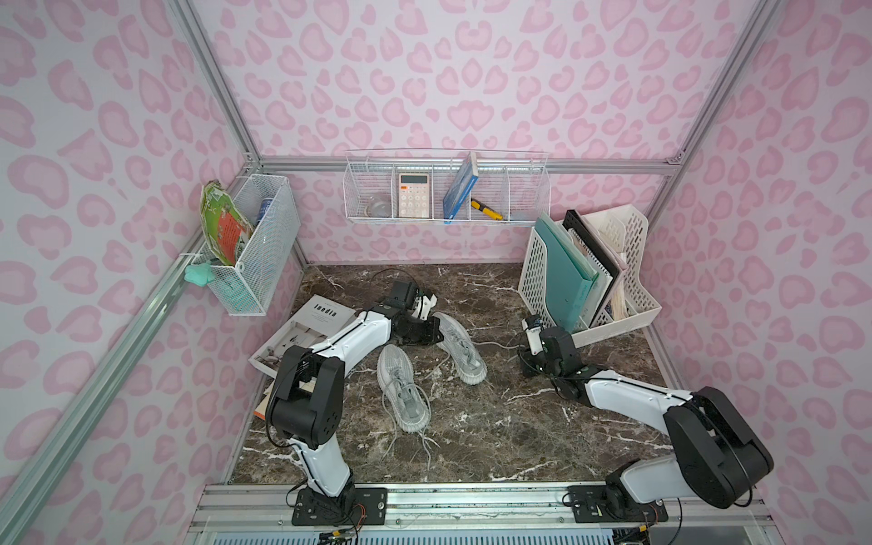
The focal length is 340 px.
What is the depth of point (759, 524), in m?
0.726
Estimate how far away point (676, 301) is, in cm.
103.6
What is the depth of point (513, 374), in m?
0.955
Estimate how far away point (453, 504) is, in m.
0.764
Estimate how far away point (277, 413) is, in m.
0.494
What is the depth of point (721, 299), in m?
0.872
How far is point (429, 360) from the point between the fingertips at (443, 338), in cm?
10.3
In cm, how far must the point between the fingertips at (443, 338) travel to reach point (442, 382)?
12.5
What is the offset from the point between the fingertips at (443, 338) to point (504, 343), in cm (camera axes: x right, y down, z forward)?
18.4, 2.8, 9.5
